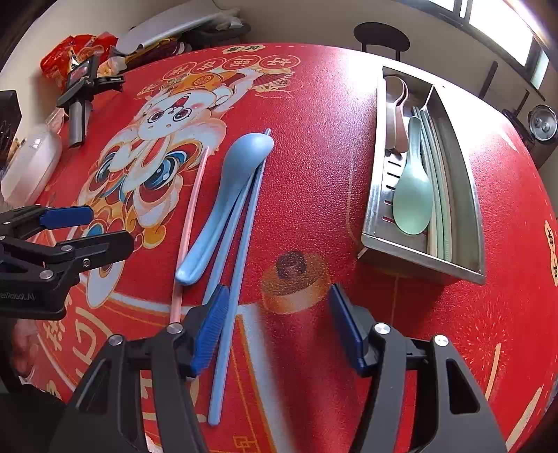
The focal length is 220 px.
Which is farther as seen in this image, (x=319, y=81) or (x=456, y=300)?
(x=319, y=81)

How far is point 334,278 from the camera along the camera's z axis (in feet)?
0.46

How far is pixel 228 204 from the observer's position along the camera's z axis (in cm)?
16.1

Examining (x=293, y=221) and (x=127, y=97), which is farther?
(x=127, y=97)

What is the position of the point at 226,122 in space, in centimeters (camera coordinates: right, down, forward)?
(-5.7, -12.5, 21.8)

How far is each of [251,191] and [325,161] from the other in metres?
0.07

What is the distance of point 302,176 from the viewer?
177 millimetres

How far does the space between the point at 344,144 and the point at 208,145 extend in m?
0.14

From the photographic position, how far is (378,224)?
153 mm

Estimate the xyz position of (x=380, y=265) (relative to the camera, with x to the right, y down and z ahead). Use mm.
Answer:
(72, 23, 137)

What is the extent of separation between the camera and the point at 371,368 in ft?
0.20

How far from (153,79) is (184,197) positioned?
0.40 m

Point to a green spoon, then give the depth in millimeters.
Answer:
(412, 194), 145 millimeters

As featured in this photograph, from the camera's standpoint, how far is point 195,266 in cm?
14.0

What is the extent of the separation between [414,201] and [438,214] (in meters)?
0.03

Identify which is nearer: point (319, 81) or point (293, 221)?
point (293, 221)

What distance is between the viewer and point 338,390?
107 millimetres

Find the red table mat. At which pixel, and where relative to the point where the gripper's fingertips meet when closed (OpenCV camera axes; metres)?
[314, 181], offset (0.030, -0.079, 0.045)

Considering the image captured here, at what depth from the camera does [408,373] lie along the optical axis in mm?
105

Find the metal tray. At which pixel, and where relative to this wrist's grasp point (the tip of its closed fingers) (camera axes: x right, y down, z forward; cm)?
(373, 194), offset (5.6, -5.9, -1.2)
